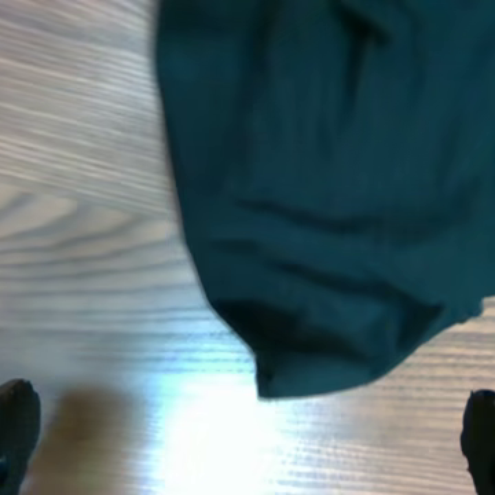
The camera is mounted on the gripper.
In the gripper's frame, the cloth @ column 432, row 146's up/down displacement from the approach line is 13 mm up.
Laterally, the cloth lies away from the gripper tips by 102 mm to the right.
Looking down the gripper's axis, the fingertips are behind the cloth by 184 mm.
